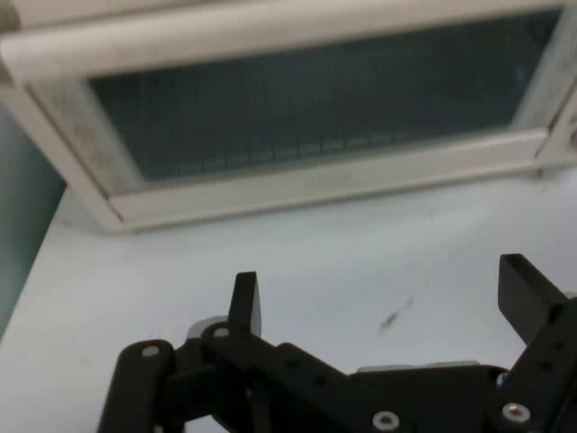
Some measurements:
Find the depth of the white toaster oven near x=315, y=118. (Unit: inches) Number only.
Answer: 16
Determine the distance from the spot at pixel x=503, y=94 to the spot at pixel x=356, y=149. (Unit: inches) Number only.
Answer: 5
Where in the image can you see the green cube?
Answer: No green cube in this image.
